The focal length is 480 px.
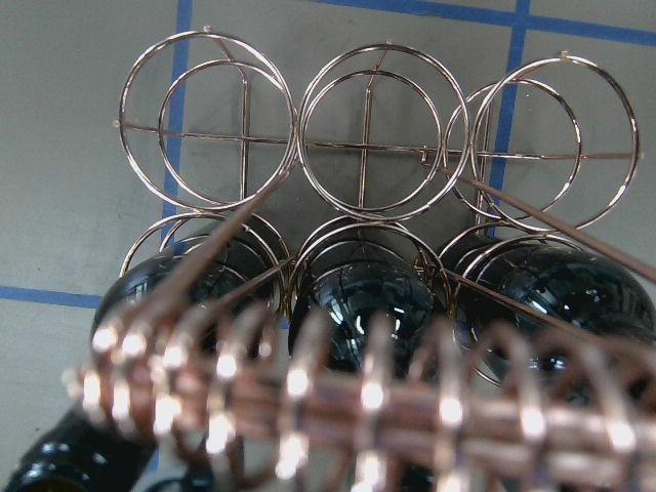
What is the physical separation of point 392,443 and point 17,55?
37.9 cm

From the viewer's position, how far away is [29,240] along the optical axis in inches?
14.03

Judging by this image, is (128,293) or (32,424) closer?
(128,293)

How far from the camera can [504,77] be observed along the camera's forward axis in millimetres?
340

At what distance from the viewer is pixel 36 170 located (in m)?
0.35

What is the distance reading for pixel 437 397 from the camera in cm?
10.2

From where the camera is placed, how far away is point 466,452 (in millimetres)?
94

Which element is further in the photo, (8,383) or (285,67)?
(8,383)

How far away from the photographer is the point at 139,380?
4.85 inches

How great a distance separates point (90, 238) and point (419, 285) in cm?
26.6

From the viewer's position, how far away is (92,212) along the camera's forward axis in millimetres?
354

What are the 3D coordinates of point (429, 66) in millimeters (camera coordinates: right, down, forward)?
(71, -129, 340)

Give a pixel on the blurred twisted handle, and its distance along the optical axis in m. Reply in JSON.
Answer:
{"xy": [360, 400], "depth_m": 0.100}

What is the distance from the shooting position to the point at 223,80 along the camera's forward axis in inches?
13.44

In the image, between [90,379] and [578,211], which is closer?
[90,379]

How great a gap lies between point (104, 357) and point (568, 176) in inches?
13.48

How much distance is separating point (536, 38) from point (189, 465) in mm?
350

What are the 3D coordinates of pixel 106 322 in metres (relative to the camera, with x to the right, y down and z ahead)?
(-0.082, 0.028, 0.174)
